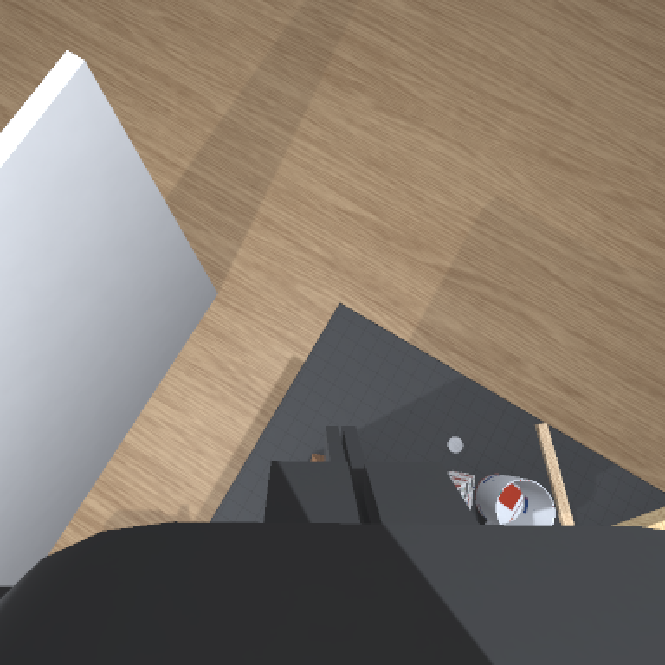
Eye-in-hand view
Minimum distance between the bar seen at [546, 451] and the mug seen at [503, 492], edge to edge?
about 4.4 centimeters
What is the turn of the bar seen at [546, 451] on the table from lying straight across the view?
about 79°
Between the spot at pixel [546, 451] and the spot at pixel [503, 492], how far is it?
about 8.4 centimeters
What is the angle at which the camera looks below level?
about 78°
